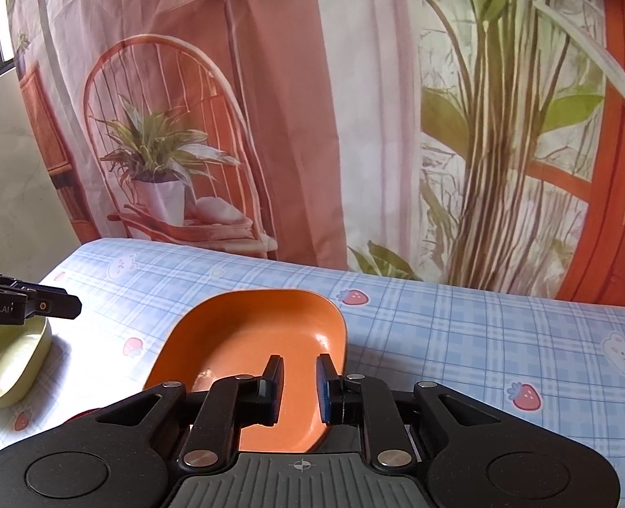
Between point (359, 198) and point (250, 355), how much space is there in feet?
0.746

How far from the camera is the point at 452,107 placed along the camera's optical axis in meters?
0.279

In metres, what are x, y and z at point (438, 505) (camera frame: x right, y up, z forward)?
(0.021, -0.040, 0.039)

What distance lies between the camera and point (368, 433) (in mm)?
62

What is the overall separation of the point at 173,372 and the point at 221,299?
7.5cm

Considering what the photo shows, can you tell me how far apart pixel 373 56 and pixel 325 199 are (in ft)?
0.627

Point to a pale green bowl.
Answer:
[8, 367]

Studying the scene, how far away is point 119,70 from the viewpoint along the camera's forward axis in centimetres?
40.1

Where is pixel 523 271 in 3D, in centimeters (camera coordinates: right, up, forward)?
(25.0, -1.5, 33.2)

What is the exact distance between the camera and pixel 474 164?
299mm

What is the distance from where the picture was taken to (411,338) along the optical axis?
0.264m

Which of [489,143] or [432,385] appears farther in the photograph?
[489,143]

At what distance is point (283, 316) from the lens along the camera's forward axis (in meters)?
0.273

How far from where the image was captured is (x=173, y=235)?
565mm

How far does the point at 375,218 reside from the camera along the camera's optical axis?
0.398 meters

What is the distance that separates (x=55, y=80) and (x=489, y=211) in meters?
0.821

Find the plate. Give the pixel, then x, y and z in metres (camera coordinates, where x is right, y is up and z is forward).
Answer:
[252,334], at (-0.051, -0.068, 0.274)

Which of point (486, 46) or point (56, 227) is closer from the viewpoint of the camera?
point (486, 46)

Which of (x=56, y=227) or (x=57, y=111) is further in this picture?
(x=56, y=227)
